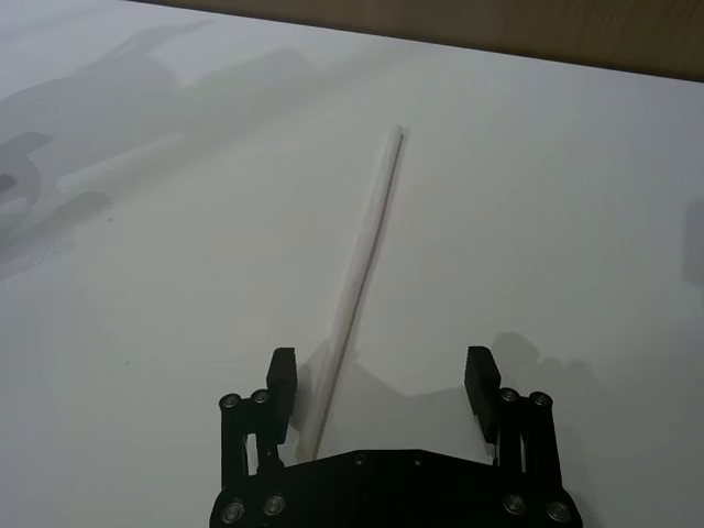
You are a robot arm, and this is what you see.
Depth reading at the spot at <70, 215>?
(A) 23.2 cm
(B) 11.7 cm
(A)
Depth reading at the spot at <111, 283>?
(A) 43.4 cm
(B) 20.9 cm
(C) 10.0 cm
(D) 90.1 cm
(B)
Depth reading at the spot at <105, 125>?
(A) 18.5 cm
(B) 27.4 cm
(B)
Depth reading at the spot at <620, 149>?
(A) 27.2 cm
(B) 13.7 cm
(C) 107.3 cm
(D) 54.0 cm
(A)
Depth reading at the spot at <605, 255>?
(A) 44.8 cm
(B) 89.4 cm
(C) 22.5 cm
(C)
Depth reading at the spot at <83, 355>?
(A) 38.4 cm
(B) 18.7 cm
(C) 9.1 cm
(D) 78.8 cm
(B)
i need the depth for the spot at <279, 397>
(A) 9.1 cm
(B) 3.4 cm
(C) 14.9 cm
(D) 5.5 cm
(C)
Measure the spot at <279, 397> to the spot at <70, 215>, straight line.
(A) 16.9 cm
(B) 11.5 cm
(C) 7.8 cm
(A)
